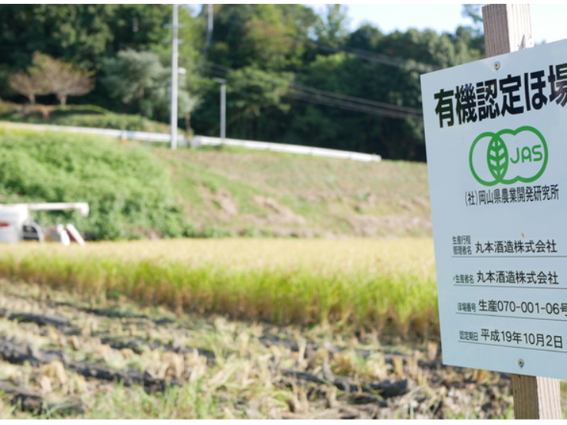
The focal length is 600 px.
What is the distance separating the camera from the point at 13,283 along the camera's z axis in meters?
8.04

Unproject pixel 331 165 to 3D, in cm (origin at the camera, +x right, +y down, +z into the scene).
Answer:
(186, -184, 2350)

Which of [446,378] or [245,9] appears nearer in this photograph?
[446,378]

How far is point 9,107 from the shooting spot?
27342mm

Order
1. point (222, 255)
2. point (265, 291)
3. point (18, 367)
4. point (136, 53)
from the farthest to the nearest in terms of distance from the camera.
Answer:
point (136, 53) > point (222, 255) > point (265, 291) > point (18, 367)

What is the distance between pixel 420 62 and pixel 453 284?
105ft

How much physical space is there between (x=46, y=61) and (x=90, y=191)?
1368 cm

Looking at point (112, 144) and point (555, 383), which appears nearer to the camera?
point (555, 383)

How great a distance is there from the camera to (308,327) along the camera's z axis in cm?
518

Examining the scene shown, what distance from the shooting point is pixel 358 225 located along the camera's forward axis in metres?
19.1

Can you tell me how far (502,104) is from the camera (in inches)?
66.5

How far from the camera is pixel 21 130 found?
64.0 feet

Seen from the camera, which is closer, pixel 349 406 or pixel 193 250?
pixel 349 406

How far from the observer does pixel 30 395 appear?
3292mm

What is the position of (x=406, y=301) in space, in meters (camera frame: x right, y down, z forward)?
(0.96, 0.70, 4.69)

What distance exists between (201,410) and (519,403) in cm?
174

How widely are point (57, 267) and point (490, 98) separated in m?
7.04

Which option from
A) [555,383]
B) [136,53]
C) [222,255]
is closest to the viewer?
[555,383]

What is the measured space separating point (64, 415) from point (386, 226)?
55.2ft

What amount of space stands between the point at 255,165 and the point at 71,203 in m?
8.12

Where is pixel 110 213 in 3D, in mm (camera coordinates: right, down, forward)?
(-4514, 30, 15774)

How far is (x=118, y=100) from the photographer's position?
3075cm

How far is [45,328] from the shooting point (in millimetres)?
5258
